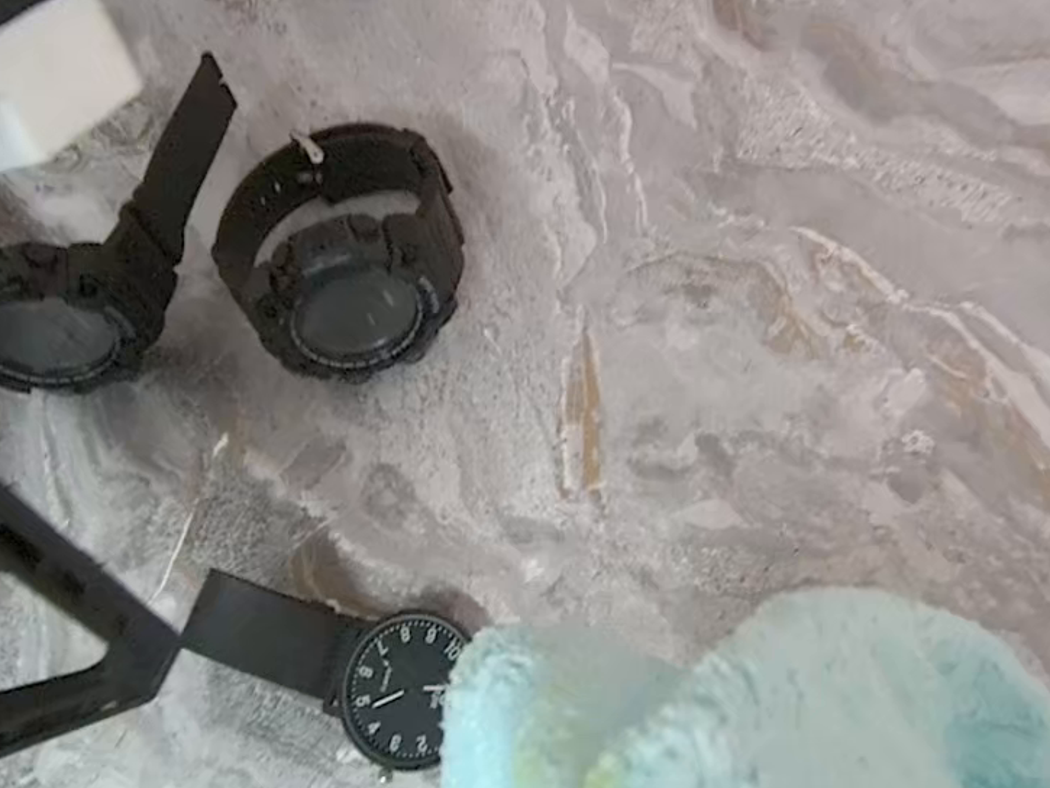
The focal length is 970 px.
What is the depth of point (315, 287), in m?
0.272
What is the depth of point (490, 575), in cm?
28.6
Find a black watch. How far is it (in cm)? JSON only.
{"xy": [351, 291], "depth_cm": 27.8}
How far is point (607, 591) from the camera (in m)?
0.282
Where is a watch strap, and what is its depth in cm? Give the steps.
Pixel: (254, 630)
Edges: (194, 606), (344, 660)
Size in pixels = √((344 − 194)² + (660 − 606)²) = 159 px
Physical size ≈ 4.1 cm
Distance = focal length × physical size ÷ size in pixels = 970 × 4.1 ÷ 159 = 25.0 cm
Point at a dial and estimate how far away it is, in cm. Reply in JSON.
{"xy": [399, 667], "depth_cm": 26.9}
